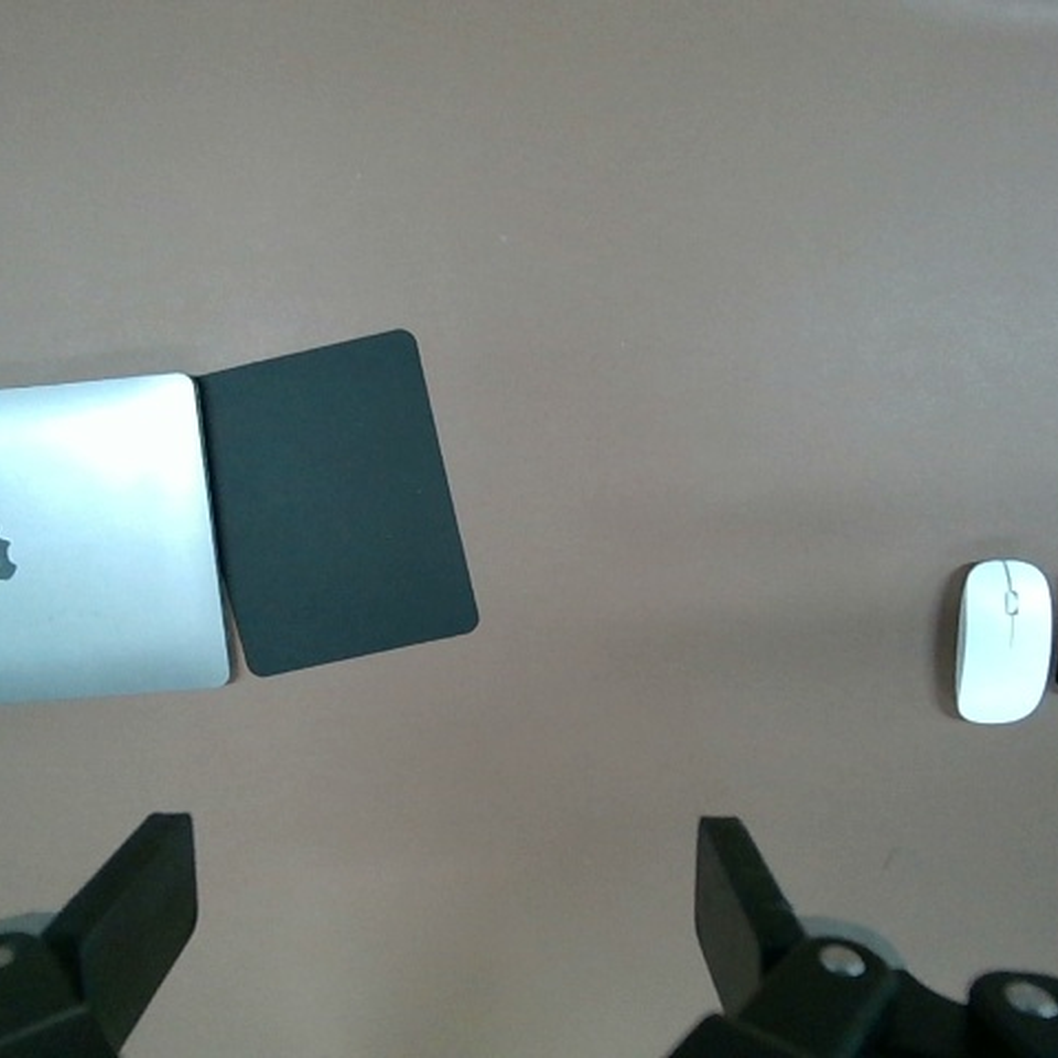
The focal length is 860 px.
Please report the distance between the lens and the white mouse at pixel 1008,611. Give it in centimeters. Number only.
56
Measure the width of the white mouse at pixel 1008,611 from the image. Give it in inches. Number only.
2
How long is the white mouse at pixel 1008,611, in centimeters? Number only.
11
